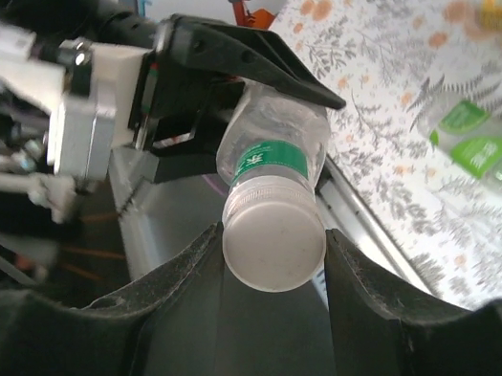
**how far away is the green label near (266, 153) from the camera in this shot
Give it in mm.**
177

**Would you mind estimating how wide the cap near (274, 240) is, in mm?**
36

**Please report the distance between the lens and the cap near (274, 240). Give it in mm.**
135

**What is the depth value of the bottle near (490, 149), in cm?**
35.6

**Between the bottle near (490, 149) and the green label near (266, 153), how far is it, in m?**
0.274

